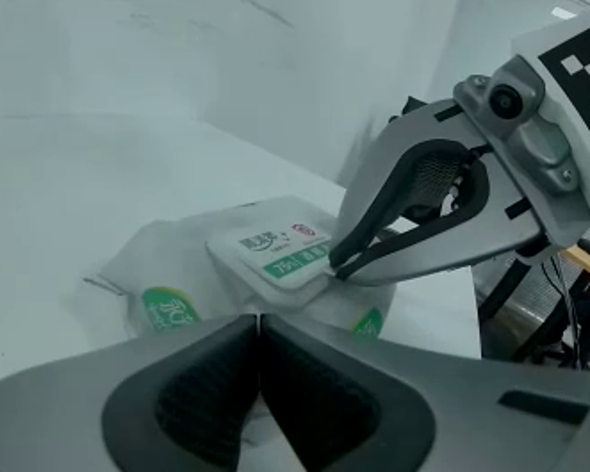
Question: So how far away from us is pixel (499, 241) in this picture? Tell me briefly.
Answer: The camera is separated from pixel (499, 241) by 0.121 metres.

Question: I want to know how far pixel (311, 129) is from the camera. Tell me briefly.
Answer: From the lens, pixel (311, 129) is about 1.156 metres away.

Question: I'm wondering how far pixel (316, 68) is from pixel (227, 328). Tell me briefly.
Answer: Going straight from pixel (227, 328) to pixel (316, 68) covers 1.080 metres.

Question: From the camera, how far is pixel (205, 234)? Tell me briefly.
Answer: The picture puts pixel (205, 234) at a depth of 0.150 metres.

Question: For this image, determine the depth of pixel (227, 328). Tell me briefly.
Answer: Pixel (227, 328) appears at a camera distance of 0.099 metres.

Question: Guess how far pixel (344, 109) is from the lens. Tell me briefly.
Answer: Pixel (344, 109) appears at a camera distance of 1.381 metres.

